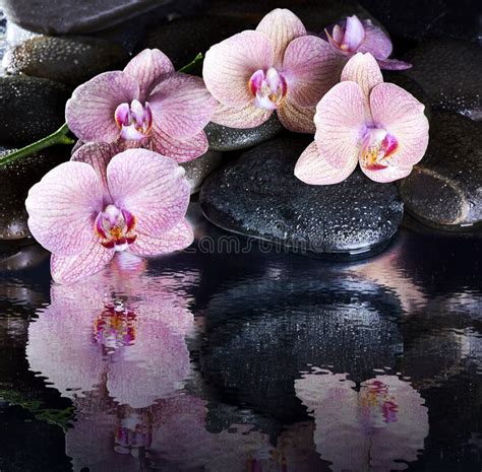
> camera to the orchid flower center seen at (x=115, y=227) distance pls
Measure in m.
0.777 m
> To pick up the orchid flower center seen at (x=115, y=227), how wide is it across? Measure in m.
0.021 m
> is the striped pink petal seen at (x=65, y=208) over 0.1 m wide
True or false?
false
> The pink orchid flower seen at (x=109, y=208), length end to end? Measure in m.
0.086 m
